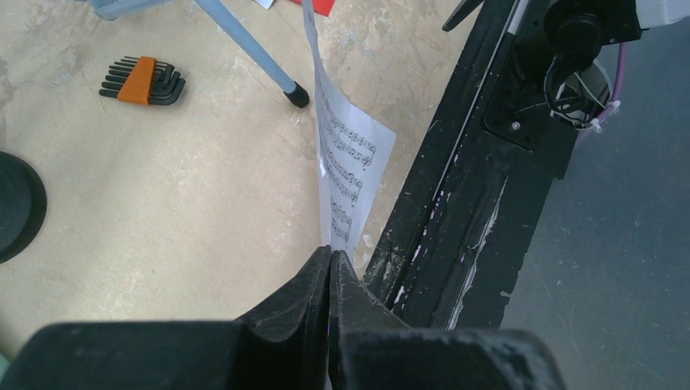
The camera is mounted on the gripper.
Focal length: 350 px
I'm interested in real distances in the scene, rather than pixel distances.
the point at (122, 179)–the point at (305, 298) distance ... 33 cm.
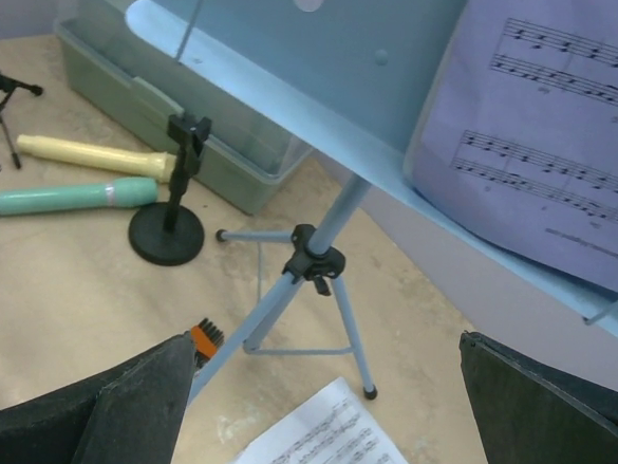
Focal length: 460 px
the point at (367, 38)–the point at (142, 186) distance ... 52 cm.
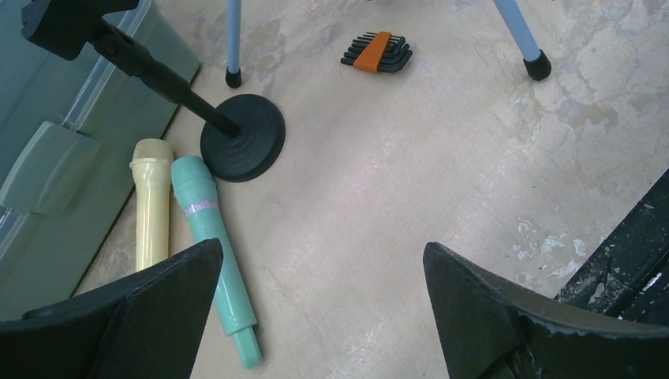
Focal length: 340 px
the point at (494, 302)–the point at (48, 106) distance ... 42 cm.
